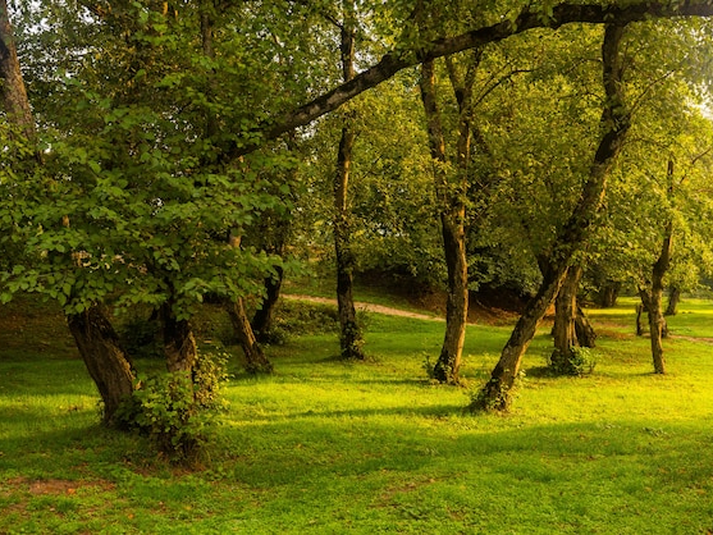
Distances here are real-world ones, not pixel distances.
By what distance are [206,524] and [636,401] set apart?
43.4 ft

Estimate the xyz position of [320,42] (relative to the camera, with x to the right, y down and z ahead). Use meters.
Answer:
(-1.13, -7.07, 19.34)

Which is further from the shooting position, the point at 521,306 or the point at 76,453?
the point at 521,306

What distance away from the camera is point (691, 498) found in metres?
8.16

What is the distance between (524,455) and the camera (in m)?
10.3

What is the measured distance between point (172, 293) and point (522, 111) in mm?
14113

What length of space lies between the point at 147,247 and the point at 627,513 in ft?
21.8

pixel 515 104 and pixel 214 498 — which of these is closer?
pixel 214 498

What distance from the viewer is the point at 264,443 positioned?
1050cm

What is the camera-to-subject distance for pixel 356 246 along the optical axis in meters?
19.3

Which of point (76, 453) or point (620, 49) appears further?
point (620, 49)

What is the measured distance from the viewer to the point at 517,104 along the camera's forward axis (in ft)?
62.2

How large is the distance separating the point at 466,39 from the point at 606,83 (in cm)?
441

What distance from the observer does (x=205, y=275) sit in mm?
7503

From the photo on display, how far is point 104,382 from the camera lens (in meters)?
9.92

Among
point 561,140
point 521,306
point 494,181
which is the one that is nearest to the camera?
point 561,140

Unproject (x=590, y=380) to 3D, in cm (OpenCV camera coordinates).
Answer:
(751, 363, 1989)

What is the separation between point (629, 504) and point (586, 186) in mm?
6613

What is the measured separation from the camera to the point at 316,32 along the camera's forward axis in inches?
721

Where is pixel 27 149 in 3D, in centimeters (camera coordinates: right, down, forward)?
(-429, -154, 796)

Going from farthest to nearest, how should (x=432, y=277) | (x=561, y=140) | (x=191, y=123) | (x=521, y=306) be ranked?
1. (x=521, y=306)
2. (x=432, y=277)
3. (x=561, y=140)
4. (x=191, y=123)

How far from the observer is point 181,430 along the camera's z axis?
844cm

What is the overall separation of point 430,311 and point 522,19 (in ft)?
101
